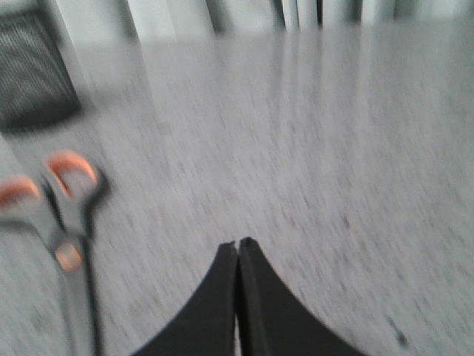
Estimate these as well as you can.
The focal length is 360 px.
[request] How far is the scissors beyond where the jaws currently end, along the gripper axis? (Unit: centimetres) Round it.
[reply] 11
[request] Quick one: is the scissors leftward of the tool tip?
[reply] yes
